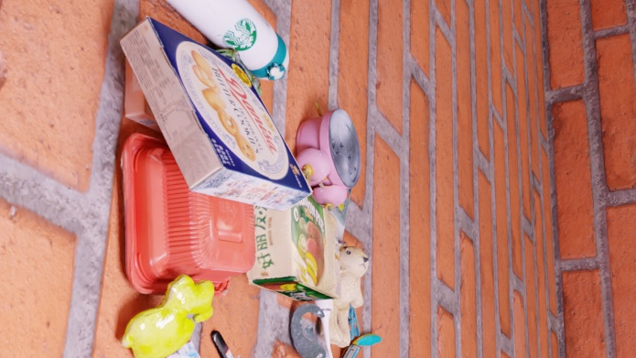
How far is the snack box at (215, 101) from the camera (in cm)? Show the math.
Endpoints: (153, 19), (259, 206)
Physical size ~ 21.9 cm
Size in the image = sqrt((259 - 153)**2 + (206 - 19)**2) = 215 px
Focal length ~ 840 px
Depth = focal length * physical size / size in the image = 840 * 21.9 / 215 = 85.6 cm
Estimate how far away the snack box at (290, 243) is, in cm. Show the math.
Endpoints: (307, 196), (307, 301)
Physical size ~ 13.1 cm
Size in the image = 301 - 196 = 105 px
Depth = focal length * physical size / size in the image = 840 * 13.1 / 105 = 104.8 cm
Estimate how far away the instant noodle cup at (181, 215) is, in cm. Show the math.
Endpoints: (143, 133), (143, 294)
Physical size ~ 17.0 cm
Size in the image = 294 - 133 = 161 px
Depth = focal length * physical size / size in the image = 840 * 17.0 / 161 = 88.7 cm
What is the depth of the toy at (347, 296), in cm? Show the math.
Endpoints: (356, 246), (340, 348)
Physical size ~ 15.0 cm
Size in the image = sqrt((356 - 340)**2 + (348 - 246)**2) = 103 px
Depth = focal length * physical size / size in the image = 840 * 15.0 / 103 = 122.3 cm
